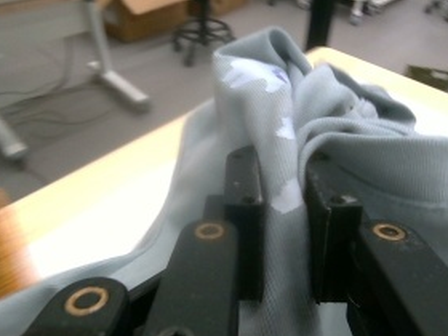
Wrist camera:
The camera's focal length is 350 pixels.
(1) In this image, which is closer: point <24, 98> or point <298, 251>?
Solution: Point <298, 251>
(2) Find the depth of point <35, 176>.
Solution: Roughly 55.0 inches
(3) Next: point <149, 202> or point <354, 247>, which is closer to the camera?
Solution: Point <354, 247>
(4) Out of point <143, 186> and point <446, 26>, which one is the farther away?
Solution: Point <446, 26>
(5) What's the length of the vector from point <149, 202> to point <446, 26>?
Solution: Roughly 123.8 inches
